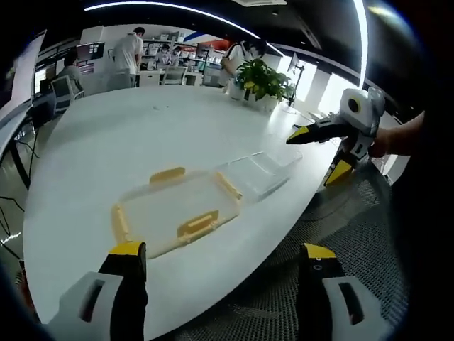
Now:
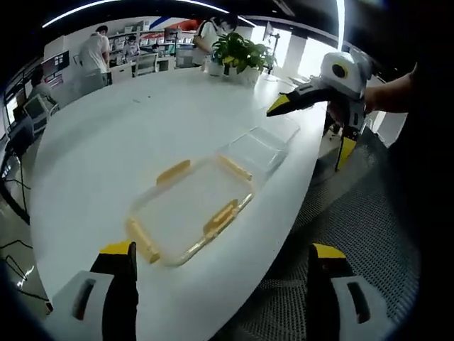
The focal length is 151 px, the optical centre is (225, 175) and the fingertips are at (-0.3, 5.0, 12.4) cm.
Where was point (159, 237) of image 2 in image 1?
[137, 228]
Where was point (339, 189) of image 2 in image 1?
[334, 224]
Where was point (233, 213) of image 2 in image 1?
[211, 224]
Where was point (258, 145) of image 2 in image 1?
[256, 169]
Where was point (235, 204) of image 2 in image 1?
[216, 215]
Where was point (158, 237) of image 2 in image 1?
[136, 228]
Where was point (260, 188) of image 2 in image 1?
[248, 208]
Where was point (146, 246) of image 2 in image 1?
[123, 232]
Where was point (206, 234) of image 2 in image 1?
[179, 236]
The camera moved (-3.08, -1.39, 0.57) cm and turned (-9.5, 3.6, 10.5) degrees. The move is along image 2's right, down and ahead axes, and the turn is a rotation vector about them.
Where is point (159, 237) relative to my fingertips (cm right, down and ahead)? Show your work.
Match in image 1: (137, 228)
Lens distortion: too large to triangulate
Depth ≈ 16.5 cm
Right of the camera ≈ -8.3 cm
Down from the camera ≈ 7.7 cm
Offset = (right, down, depth) - fingertips = (-8.3, 7.7, 16.5) - (-0.3, 5.0, 12.4) = (-8.0, 2.7, 4.1) cm
Is that point where the fingertips would close? no
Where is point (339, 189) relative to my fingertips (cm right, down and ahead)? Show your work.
Match in image 1: (334, 224)
Lens distortion: too large to triangulate
Depth ≈ 22.5 cm
Right of the camera ≈ 21.8 cm
Down from the camera ≈ 2.6 cm
Offset = (right, down, depth) - fingertips = (21.8, 2.6, 22.5) - (-0.3, 5.0, 12.4) = (22.1, -2.4, 10.1) cm
Is that point where the fingertips would close? no
